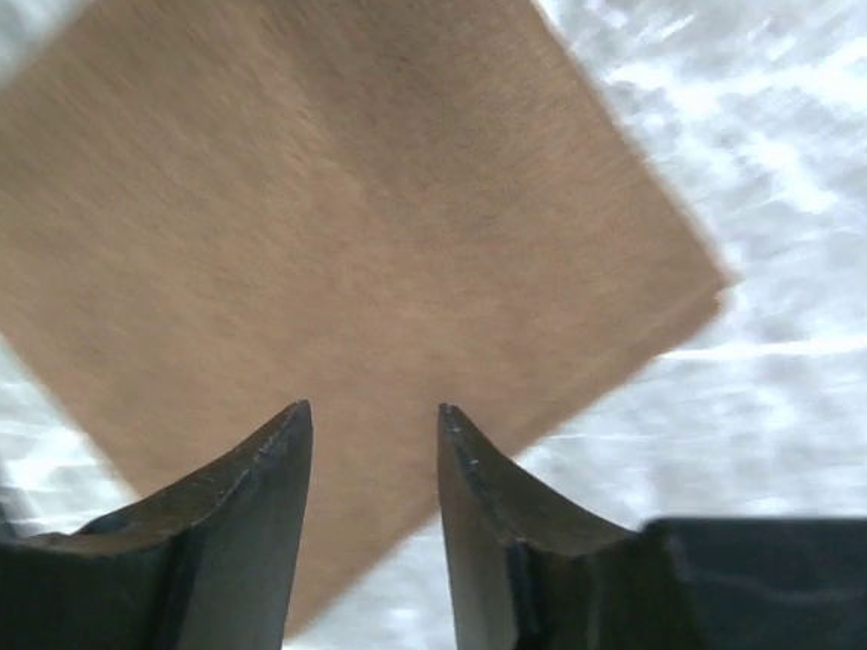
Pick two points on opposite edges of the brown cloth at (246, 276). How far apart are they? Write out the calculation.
Actual size ~ 24.7 cm
Endpoints: (69, 409), (558, 44)
Size in pixels = sqrt((558 - 69)**2 + (409 - 44)**2) = 610 px
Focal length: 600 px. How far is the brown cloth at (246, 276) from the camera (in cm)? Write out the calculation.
Depth = focal length * actual size / size in pixels = 600 * 24.7 / 610 = 24.3 cm
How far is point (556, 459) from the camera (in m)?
0.250
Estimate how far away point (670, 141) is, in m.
0.231
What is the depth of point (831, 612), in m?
0.030
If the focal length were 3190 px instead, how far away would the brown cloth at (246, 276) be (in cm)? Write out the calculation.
Depth = focal length * actual size / size in pixels = 3190 * 24.7 / 610 = 129.2 cm
